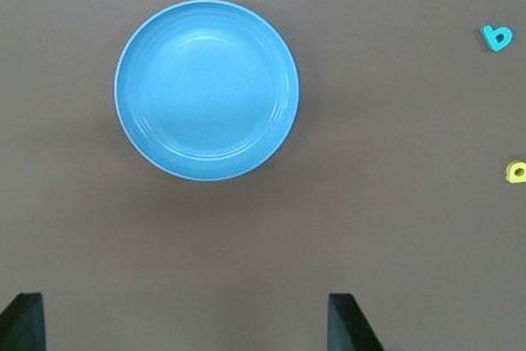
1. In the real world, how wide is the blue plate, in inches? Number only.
7.7
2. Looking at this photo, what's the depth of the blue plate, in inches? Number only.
21.0
